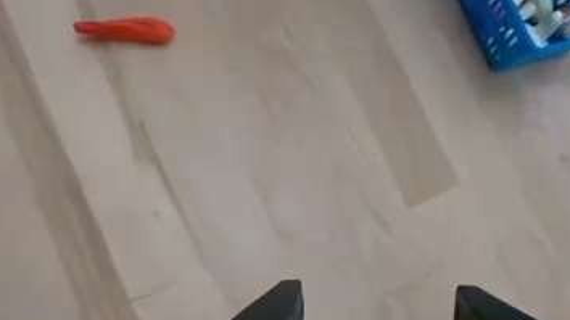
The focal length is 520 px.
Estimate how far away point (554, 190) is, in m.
0.40
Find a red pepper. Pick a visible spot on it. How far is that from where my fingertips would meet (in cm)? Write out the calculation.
Where the fingertips would meet: pixel (386, 301), depth: about 10.9 cm
Red pepper: pixel (147, 31), depth: about 32.6 cm
Forward = object depth - fingertip depth = 32.6 - 10.9 = 21.7 cm
Right of the fingertips: about -12.9 cm
Down from the fingertips: about -13.3 cm
Total distance = sqrt(forward^2 + right^2 + down^2) = sqrt(21.7^2 + (-12.9)^2 + (-13.3)^2) = 28.5 cm
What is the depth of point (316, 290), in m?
0.33
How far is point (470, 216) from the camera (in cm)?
37.5
